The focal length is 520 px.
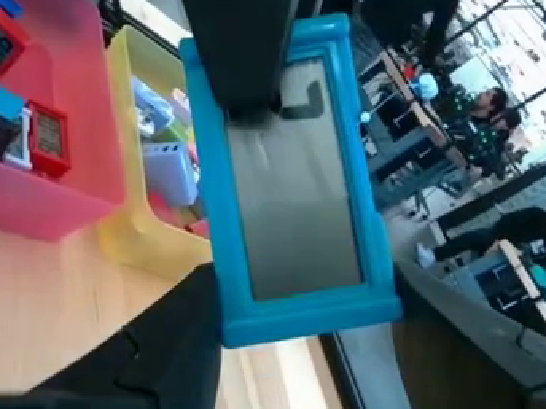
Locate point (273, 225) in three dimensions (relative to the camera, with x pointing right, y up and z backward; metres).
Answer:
(0.000, -0.004, -0.103)

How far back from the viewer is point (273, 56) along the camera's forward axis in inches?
3.77

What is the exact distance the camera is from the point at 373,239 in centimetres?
10.1

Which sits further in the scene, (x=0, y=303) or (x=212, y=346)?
(x=0, y=303)

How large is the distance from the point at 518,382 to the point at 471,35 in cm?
468.5

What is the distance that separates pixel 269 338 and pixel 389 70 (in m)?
3.642

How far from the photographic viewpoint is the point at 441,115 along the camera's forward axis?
12.143 ft

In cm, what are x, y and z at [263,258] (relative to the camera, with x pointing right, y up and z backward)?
(-0.2, -1.1, -10.2)

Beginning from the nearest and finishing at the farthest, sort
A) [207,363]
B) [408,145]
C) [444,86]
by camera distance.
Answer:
[207,363]
[408,145]
[444,86]

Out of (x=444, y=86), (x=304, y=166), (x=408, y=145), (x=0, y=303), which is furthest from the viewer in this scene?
(x=444, y=86)

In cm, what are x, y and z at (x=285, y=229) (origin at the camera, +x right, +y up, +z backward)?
(0.2, -0.5, -10.3)

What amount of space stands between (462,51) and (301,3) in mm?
4473

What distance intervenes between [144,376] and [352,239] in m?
0.053

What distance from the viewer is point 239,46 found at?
0.309 ft

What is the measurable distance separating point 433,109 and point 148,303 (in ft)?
11.464

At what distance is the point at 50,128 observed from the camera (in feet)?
1.403

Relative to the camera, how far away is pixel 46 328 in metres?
0.338

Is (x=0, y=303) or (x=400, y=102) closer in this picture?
(x=0, y=303)

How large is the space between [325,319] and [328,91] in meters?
0.046

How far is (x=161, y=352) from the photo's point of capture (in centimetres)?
6.7

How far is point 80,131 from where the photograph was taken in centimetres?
42.8

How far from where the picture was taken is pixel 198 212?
0.515 metres

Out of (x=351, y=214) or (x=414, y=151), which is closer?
(x=351, y=214)
